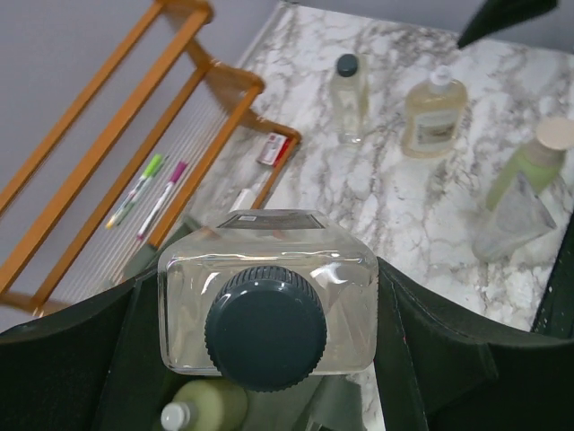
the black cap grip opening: 3.4cm
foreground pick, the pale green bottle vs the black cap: the black cap
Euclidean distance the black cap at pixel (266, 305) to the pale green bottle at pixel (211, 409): 43.0cm
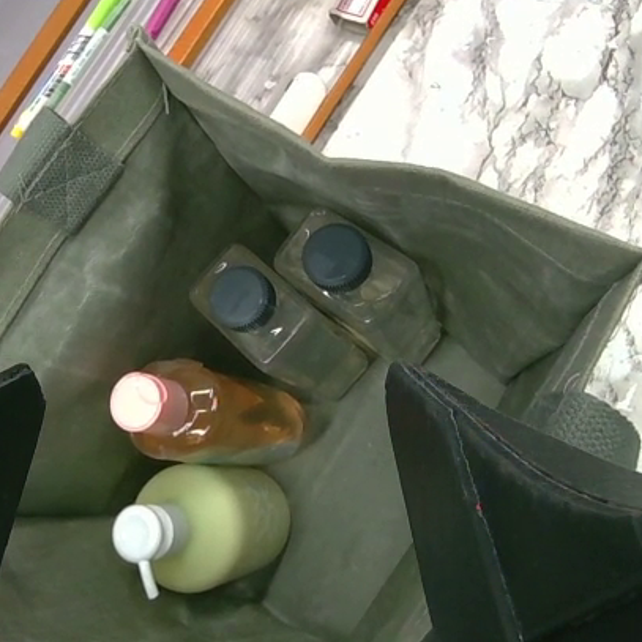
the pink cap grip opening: 2.7cm
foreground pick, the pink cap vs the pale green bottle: the pink cap
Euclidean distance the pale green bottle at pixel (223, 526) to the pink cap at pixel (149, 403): 10.8cm
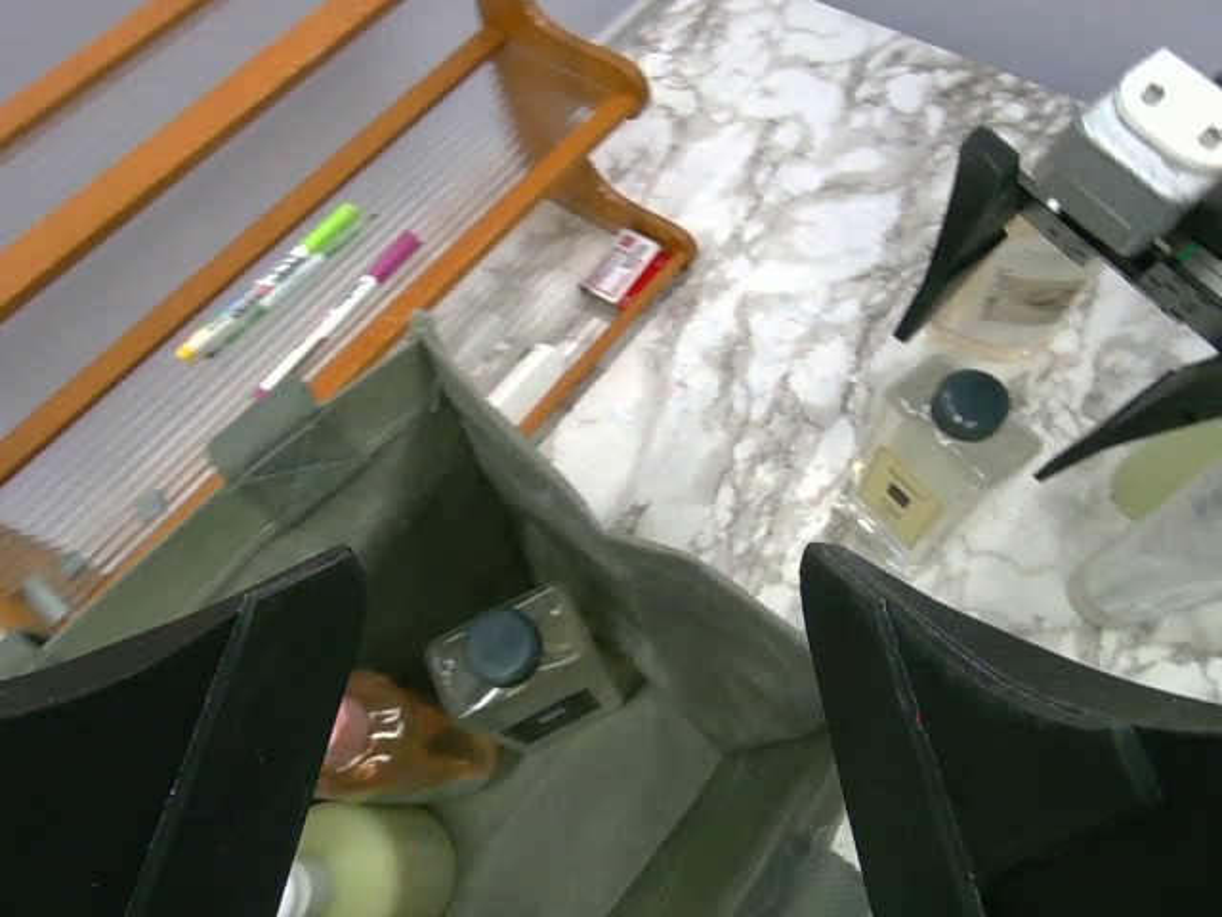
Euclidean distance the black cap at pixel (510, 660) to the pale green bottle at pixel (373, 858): 12.9cm
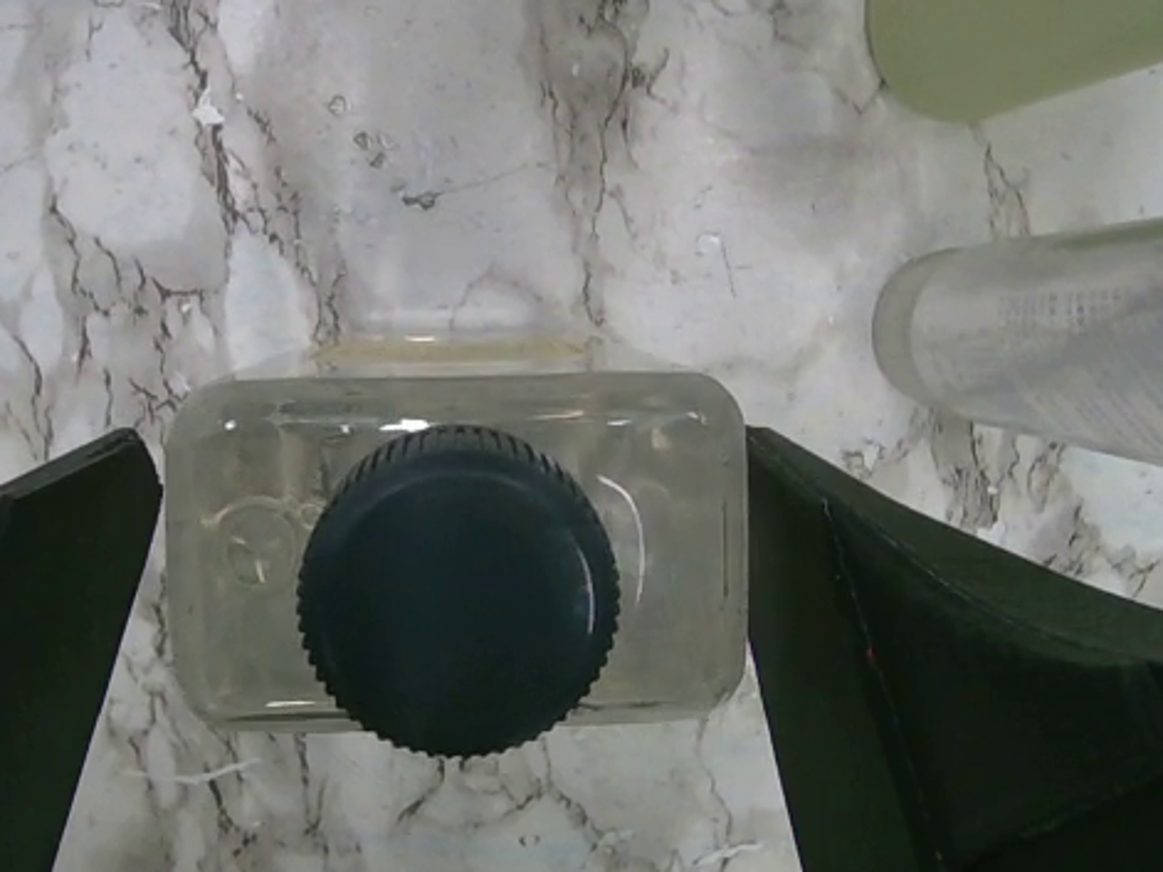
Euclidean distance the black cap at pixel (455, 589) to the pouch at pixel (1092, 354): 15.1cm
